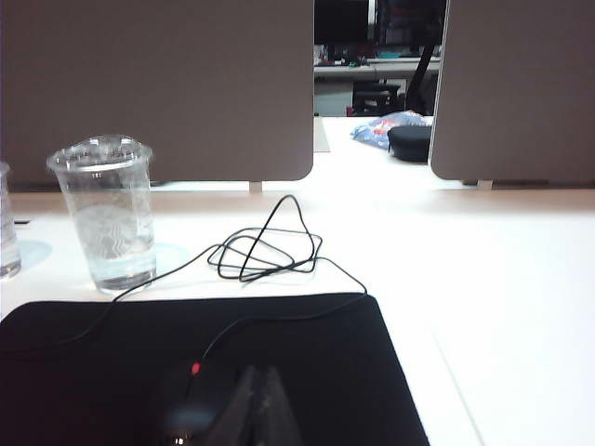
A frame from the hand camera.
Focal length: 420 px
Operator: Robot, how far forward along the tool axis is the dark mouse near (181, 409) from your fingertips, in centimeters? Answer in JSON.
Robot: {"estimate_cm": 10.5}
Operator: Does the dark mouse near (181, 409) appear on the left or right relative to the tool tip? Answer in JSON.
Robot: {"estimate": "left"}
